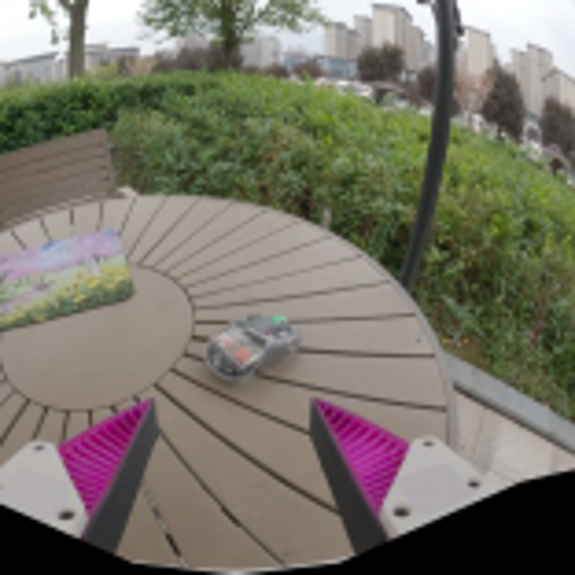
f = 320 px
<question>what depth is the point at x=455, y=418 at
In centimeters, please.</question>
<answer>28.4</answer>
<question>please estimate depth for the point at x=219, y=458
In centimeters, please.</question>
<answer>23.2</answer>
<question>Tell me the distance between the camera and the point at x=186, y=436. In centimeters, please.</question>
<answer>24.3</answer>
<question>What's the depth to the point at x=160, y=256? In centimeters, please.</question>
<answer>46.2</answer>
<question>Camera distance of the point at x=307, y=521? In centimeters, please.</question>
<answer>19.4</answer>
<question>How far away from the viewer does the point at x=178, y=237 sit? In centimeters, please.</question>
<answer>51.5</answer>
